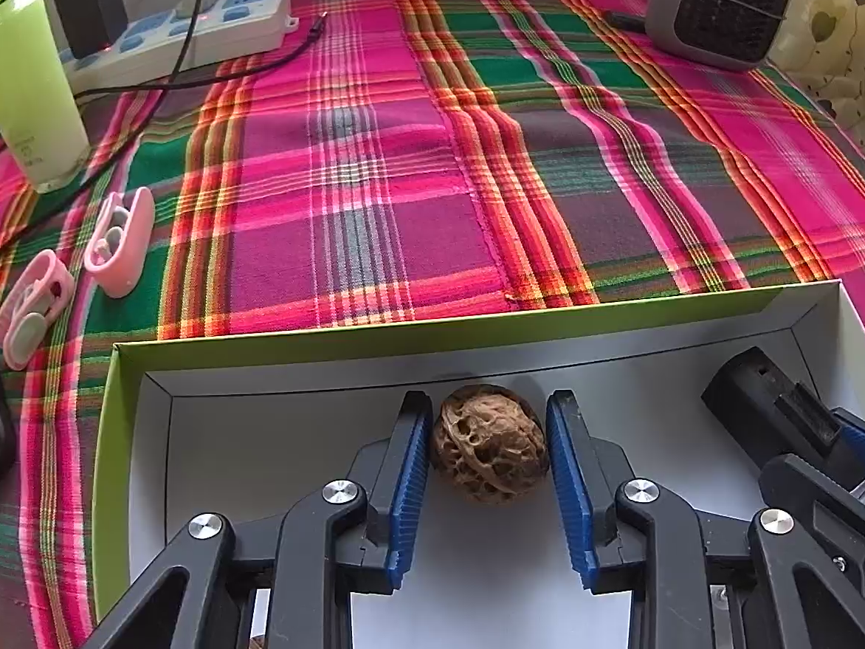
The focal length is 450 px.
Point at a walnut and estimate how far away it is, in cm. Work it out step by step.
Position in the image: (488, 452)
Opposite edges: (445, 399), (534, 488)
Span in pixels = √((534 − 445)² + (488 − 399)²) = 126 px
True span ≈ 3.1 cm
Depth = focal length × true span / span in pixels = 450 × 3.1 / 126 = 11.1 cm
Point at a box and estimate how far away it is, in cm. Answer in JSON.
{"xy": [142, 379], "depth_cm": 10.0}
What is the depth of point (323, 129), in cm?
19.4
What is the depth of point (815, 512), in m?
0.086
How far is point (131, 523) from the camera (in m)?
0.081
